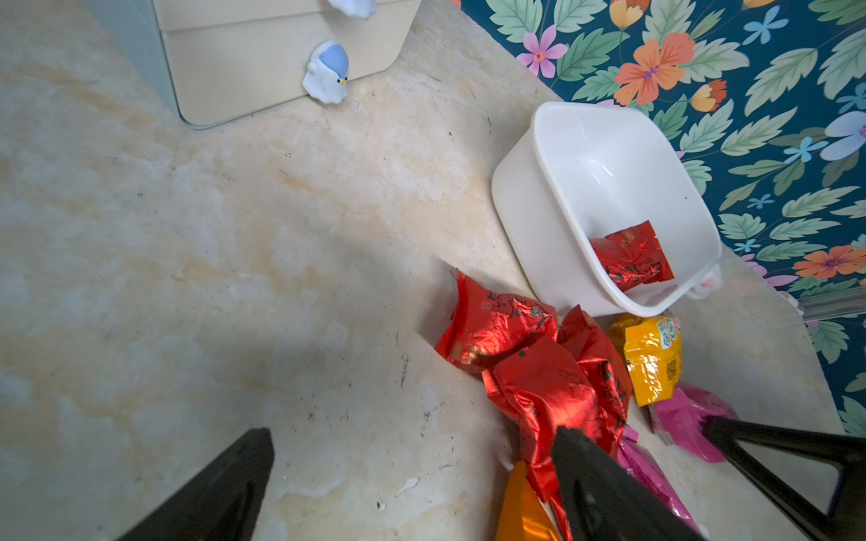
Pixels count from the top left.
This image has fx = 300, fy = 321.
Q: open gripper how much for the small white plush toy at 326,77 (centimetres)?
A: 2.4 cm.
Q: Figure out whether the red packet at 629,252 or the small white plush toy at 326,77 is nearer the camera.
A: The small white plush toy.
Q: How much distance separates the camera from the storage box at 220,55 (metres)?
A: 0.145 m.
